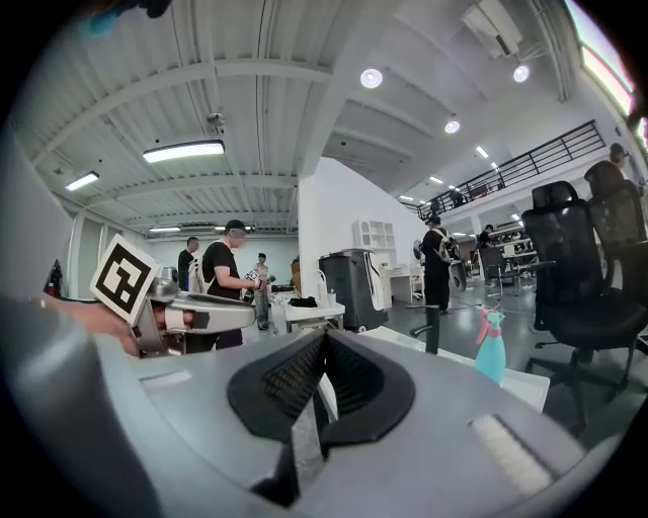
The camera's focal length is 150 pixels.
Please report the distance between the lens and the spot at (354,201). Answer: about 3.44m
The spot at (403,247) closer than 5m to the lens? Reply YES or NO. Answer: YES
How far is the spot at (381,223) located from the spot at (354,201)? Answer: about 0.79m
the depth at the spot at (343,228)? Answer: about 3.22m
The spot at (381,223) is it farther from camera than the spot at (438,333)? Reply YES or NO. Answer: YES
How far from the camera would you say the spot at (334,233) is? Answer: about 3.11m
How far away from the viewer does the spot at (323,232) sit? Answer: about 3.00m
